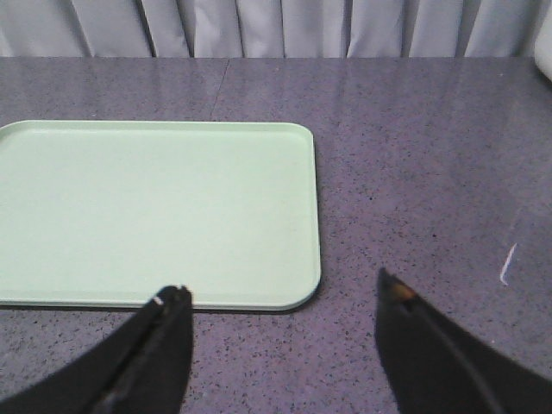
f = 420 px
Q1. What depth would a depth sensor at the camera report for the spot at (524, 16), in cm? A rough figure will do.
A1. 66 cm

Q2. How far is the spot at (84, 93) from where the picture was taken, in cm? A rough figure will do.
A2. 62 cm

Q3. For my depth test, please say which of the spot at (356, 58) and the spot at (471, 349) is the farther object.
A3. The spot at (356, 58)

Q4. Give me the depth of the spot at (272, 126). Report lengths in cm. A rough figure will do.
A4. 52 cm

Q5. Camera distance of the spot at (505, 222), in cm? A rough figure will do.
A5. 39 cm

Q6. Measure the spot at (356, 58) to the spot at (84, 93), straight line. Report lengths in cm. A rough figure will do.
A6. 43 cm

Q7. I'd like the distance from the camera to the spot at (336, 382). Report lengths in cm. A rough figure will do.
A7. 28 cm

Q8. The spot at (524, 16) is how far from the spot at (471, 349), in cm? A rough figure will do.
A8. 74 cm

